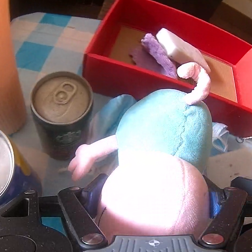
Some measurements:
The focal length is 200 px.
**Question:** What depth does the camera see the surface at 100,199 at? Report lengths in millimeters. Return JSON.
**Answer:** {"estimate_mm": 104}

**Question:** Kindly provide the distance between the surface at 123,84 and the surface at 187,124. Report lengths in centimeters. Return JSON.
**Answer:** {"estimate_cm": 14.6}

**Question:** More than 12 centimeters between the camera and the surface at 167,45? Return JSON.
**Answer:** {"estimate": true}

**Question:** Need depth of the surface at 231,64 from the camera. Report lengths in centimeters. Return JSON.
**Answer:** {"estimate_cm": 38.6}

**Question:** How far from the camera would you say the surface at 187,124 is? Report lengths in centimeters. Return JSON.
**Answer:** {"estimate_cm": 12.9}

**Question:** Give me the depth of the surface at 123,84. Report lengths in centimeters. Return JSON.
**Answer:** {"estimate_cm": 25.7}

